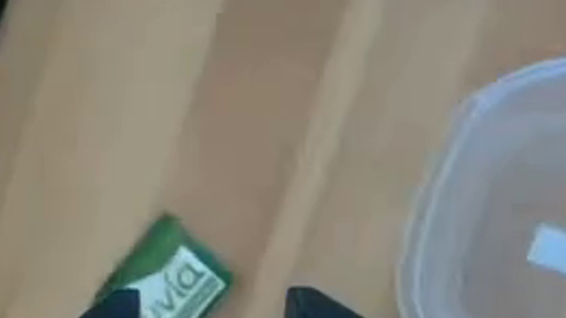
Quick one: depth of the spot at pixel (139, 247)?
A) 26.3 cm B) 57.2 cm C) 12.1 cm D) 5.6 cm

A) 26.3 cm

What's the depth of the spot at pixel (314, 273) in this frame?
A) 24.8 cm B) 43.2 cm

A) 24.8 cm

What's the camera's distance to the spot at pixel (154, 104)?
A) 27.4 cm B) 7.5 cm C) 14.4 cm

A) 27.4 cm

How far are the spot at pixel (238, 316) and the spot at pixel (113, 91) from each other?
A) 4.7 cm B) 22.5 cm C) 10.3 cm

C) 10.3 cm

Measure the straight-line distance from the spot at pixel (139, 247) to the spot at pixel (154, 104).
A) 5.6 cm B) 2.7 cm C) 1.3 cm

A) 5.6 cm

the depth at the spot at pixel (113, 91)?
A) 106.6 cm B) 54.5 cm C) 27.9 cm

C) 27.9 cm

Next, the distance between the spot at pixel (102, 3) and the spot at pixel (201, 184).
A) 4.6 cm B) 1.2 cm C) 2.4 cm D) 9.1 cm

D) 9.1 cm

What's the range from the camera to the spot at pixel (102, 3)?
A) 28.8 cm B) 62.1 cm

A) 28.8 cm

